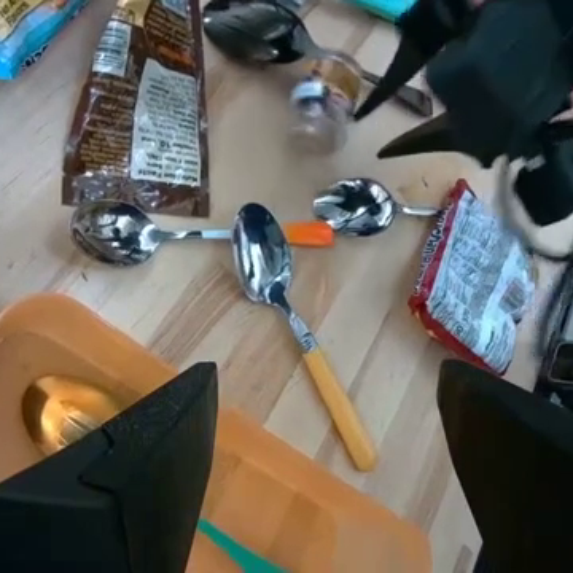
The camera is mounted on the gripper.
Q: The brown packet at [137, 150] is on the left or the right of the end effector?
A: Left.
Q: Along the line the hand is pointing, how far ahead of the fingertips does the brown packet at [137, 150] lie (cm)? No need to be exact.
A: 18 cm.
